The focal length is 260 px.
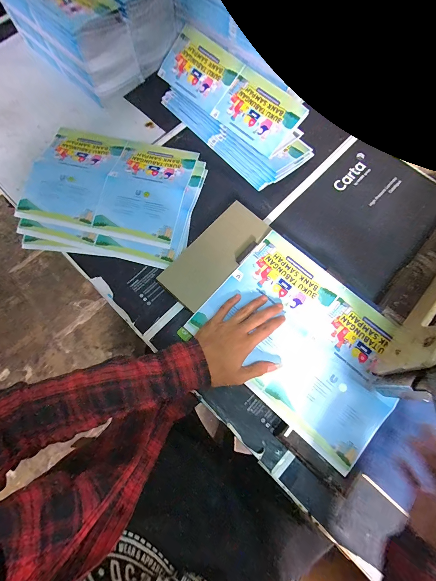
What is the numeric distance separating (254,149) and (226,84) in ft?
0.499

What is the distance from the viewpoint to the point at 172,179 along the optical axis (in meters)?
0.512

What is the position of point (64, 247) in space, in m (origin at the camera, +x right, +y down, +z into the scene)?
(-0.281, -0.078, 0.481)

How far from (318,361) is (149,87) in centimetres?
71.6

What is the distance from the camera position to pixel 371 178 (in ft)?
1.729

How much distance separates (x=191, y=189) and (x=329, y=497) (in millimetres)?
550

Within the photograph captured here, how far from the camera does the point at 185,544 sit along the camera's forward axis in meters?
0.380

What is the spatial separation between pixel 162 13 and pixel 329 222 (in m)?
0.567

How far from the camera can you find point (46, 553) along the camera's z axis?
20.3cm

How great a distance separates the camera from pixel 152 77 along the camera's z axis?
24.65 inches

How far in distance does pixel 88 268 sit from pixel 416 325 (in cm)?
52.4

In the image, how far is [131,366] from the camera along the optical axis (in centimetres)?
34.0

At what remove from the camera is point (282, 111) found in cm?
48.9

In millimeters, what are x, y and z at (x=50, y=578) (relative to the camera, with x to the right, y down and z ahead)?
(-126, 216, 198)

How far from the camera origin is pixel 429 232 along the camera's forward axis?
1.551 feet

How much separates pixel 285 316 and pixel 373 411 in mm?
180

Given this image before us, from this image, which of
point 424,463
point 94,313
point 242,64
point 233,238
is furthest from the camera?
point 94,313

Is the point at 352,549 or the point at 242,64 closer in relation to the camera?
the point at 352,549

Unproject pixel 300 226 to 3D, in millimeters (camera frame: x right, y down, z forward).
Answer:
(160, -123, 508)

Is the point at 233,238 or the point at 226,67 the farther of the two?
the point at 226,67

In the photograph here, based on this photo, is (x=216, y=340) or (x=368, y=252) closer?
(x=216, y=340)

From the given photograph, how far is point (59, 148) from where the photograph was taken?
55.0cm

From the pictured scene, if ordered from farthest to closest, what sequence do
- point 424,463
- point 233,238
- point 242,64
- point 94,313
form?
point 94,313 > point 242,64 > point 233,238 > point 424,463
